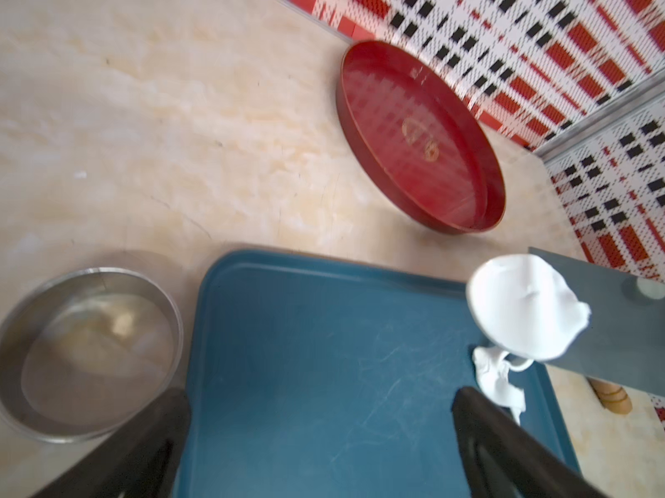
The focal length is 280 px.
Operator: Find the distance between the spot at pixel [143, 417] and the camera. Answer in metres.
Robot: Somewhere near 0.078m.
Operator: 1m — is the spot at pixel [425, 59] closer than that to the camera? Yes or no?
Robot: Yes
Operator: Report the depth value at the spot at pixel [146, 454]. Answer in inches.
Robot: Somewhere near 3.0in.
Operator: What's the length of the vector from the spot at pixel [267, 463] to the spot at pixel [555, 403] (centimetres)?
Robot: My estimate is 32.4cm.
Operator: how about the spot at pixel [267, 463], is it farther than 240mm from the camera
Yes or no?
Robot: No
